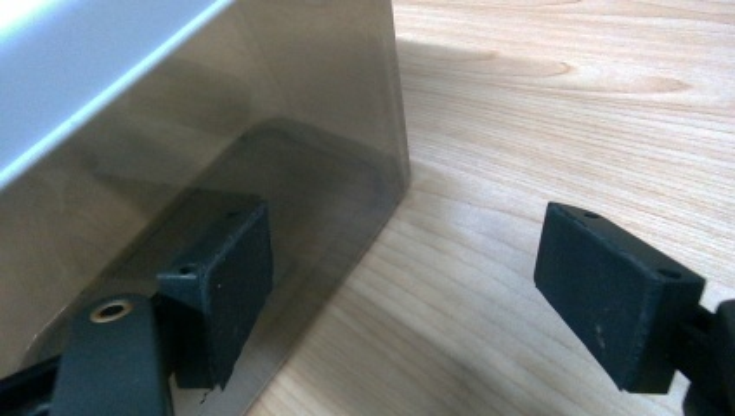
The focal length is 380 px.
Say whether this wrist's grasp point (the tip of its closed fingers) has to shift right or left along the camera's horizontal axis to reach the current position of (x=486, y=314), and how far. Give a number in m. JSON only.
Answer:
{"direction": "right", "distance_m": 0.035}

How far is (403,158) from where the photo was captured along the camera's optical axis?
16.5 cm

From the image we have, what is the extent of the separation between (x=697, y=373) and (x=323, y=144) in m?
0.092

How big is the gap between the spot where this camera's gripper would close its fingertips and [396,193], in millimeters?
60

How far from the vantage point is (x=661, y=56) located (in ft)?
0.607

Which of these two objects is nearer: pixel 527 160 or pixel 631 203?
pixel 631 203

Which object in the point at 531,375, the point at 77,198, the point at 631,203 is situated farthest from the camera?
the point at 631,203

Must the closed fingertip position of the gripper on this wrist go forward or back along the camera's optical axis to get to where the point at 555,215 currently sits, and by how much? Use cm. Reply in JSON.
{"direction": "back", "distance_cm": 1.9}

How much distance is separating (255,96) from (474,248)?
4.27 inches

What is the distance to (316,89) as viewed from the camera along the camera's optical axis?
0.091 metres

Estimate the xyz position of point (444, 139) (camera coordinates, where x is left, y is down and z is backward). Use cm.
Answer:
(-4.0, -3.5, -19.2)

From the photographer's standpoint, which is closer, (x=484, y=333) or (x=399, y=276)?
(x=484, y=333)

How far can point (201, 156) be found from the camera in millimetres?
76

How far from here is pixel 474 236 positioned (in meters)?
0.157

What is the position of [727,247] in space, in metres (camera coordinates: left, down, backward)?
(-0.124, 0.014, -0.129)

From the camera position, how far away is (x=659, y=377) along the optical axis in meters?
0.068

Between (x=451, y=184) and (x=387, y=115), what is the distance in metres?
0.057

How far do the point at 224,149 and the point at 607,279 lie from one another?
83mm

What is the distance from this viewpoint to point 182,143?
0.083 m

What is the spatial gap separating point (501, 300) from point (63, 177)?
0.134m

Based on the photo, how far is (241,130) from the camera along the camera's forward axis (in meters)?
0.080

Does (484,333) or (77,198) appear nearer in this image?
(77,198)

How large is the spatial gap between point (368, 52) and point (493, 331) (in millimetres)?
103

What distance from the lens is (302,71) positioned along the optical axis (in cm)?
8.6

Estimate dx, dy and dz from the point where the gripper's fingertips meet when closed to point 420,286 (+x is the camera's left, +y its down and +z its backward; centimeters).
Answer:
(-1.3, 2.5, -3.9)

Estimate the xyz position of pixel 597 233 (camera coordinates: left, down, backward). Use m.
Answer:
(-0.049, 0.005, -0.080)

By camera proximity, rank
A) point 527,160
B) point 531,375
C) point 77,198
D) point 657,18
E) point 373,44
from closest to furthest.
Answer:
point 77,198
point 373,44
point 531,375
point 527,160
point 657,18
